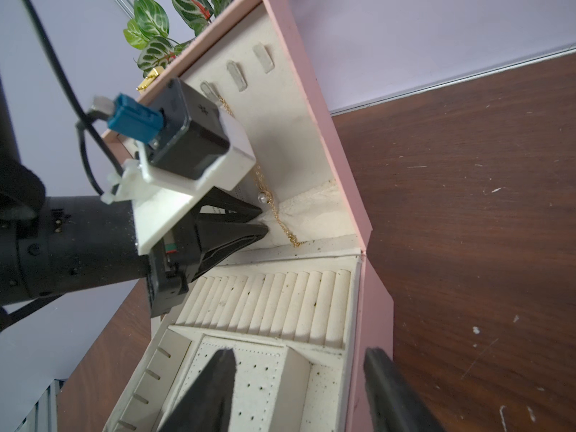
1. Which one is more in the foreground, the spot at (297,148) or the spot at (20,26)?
The spot at (297,148) is in front.
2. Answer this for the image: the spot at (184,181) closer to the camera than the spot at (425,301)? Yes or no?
Yes
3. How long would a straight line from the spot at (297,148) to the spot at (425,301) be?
Roughly 0.173 m.
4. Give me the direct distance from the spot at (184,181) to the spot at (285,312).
About 0.132 m.
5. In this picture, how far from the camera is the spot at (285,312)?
Maybe 0.205 m.
